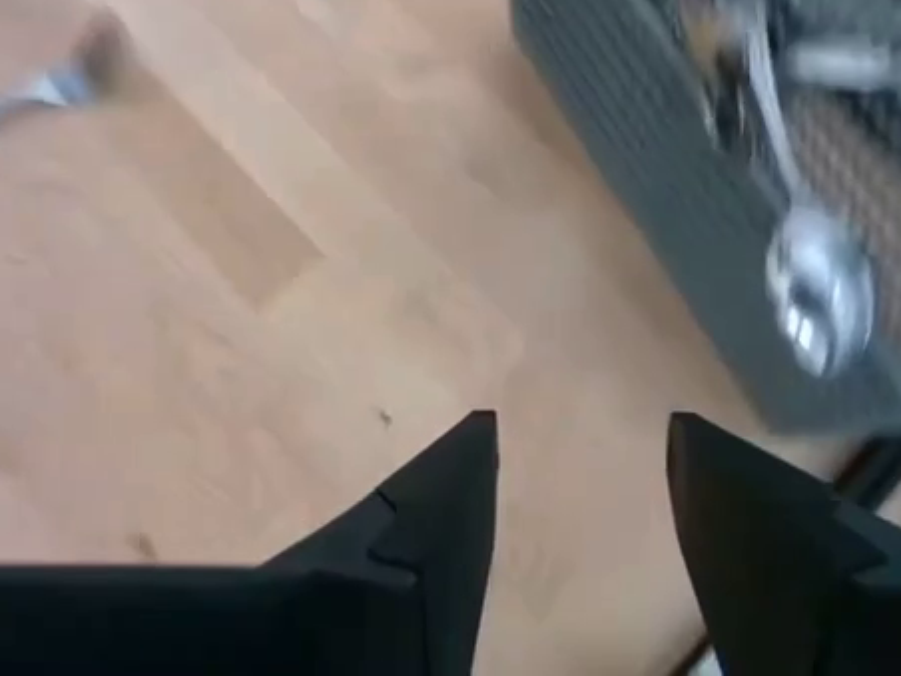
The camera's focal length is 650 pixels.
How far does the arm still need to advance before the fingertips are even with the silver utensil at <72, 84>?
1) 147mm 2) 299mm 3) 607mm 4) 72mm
2) 299mm
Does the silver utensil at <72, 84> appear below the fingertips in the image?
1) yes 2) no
2) no
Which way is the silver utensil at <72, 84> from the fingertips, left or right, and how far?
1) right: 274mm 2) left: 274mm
2) left: 274mm
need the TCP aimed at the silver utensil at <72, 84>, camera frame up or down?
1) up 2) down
1) up
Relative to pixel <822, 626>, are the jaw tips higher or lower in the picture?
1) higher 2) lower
1) higher
